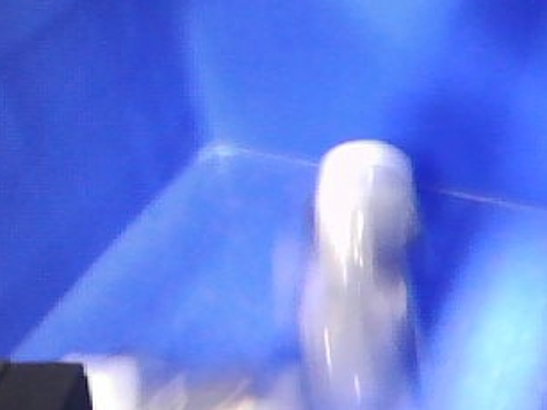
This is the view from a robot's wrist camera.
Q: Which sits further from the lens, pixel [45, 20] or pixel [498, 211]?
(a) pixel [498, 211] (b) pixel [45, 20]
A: (a) pixel [498, 211]
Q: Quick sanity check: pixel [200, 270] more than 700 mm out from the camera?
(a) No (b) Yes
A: (a) No
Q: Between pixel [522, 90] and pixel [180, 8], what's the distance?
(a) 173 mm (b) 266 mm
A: (a) 173 mm
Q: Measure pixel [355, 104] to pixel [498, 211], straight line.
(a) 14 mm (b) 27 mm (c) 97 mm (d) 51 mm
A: (c) 97 mm
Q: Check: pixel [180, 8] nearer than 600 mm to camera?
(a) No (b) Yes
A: (b) Yes
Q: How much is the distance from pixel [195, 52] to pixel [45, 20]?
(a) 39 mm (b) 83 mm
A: (b) 83 mm
